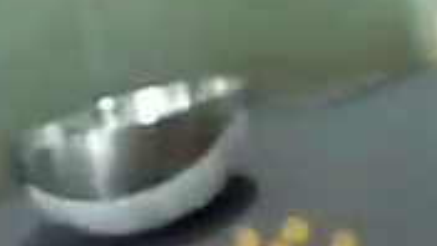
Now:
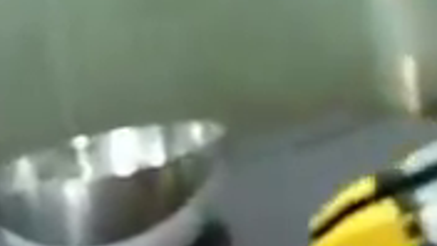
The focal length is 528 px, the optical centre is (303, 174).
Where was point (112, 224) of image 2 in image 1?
[136, 175]
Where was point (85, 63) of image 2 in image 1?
[117, 33]
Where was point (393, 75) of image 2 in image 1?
[430, 31]
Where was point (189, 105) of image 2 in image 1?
[219, 65]
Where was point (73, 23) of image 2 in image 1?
out of view
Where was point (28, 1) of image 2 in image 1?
out of view
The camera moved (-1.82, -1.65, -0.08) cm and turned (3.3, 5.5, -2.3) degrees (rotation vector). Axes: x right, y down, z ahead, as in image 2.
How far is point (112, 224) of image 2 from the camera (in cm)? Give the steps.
In image 1: (136, 175)
Lens distortion: too large to triangulate
Estimated depth ≈ 29.8 cm
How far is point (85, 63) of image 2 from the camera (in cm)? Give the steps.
In image 1: (117, 33)
Lens distortion: too large to triangulate
Estimated depth ≈ 66.1 cm
